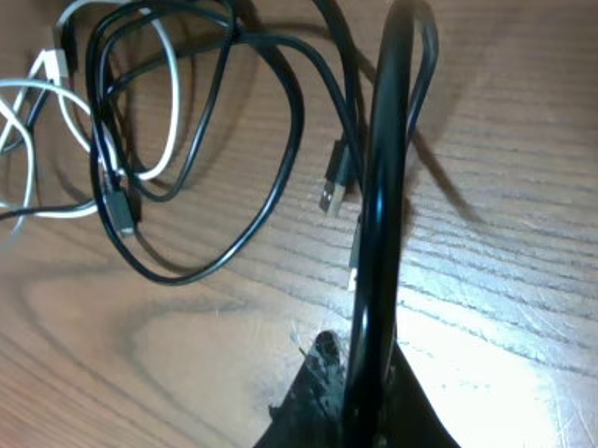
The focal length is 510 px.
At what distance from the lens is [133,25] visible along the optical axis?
0.772 feet

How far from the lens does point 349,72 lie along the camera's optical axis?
0.192m

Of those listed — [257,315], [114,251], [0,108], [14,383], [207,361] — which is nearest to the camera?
[257,315]

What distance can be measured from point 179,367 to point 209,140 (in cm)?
11.8

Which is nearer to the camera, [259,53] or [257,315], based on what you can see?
[259,53]

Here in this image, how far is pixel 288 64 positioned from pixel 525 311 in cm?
13.3

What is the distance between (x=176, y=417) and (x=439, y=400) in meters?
0.145

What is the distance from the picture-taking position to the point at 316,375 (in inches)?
3.00

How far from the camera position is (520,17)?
0.160m

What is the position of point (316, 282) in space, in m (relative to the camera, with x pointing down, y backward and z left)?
(0.025, -0.217, -0.008)

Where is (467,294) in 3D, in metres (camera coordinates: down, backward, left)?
(0.026, -0.184, -0.063)

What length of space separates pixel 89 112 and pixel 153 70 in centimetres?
4.0

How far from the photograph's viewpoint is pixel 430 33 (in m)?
0.176

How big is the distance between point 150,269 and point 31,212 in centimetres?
9.3

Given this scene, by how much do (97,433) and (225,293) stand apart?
0.138 m

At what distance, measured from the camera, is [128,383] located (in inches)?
11.39

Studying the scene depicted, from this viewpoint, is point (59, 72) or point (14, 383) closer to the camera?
point (59, 72)

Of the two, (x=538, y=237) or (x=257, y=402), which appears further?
(x=257, y=402)

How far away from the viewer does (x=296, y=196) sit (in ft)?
0.708

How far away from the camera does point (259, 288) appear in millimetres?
234

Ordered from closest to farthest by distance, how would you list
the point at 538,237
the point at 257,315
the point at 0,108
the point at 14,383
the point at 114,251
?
the point at 538,237 → the point at 257,315 → the point at 114,251 → the point at 0,108 → the point at 14,383

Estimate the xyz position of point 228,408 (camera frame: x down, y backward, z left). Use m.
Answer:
(0.090, -0.254, 0.034)

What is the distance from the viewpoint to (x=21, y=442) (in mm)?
352
